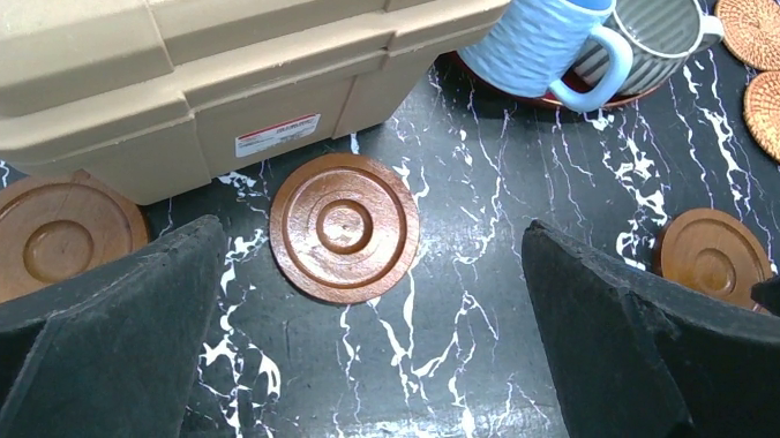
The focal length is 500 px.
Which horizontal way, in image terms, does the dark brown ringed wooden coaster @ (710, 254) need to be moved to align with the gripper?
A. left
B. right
A.
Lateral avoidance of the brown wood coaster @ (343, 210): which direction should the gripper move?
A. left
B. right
B.
